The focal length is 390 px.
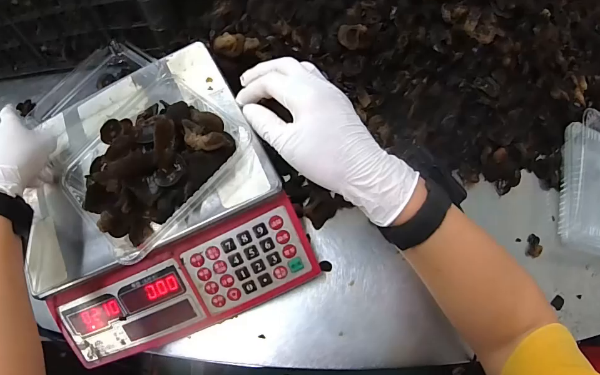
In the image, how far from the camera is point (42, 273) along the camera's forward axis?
33.7 cm

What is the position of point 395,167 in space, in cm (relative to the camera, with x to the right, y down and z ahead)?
(7.5, -1.4, 29.2)

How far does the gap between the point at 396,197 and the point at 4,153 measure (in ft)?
1.110

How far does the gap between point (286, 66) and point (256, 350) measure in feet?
1.028

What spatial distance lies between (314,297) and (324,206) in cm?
10.9

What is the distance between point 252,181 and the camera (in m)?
0.373

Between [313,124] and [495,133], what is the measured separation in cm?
32.3

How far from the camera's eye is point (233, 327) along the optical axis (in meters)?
0.434

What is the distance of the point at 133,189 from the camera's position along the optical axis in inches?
12.44

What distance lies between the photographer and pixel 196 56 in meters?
0.429

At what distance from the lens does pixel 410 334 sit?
0.421 metres

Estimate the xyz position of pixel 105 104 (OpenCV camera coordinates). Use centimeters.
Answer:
(-22.8, -9.9, 40.7)

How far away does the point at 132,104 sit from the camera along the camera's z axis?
40.2 cm

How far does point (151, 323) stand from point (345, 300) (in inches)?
8.73

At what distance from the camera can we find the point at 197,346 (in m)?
0.427

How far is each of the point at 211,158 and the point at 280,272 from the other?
14.5 centimetres

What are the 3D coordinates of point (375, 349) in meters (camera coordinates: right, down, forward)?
(0.096, 0.188, 0.419)

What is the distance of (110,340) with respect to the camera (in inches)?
14.69
